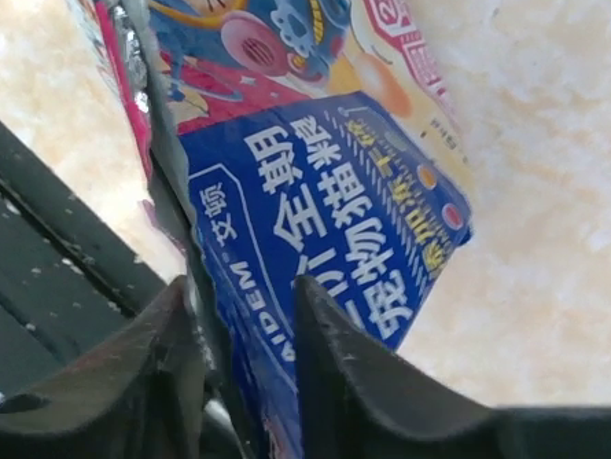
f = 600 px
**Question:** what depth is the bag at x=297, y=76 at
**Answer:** I'd say 0.227 metres.

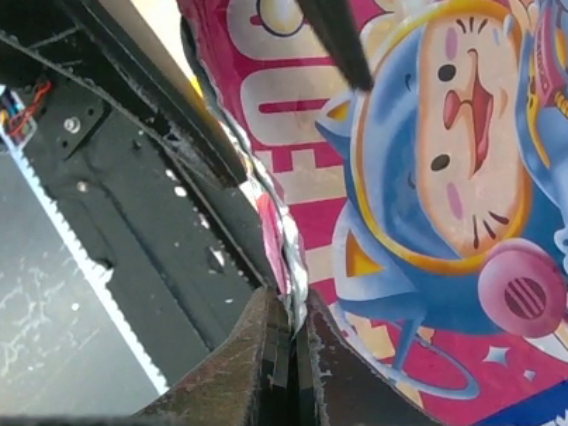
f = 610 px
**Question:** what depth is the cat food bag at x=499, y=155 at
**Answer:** I'd say 0.185 metres.

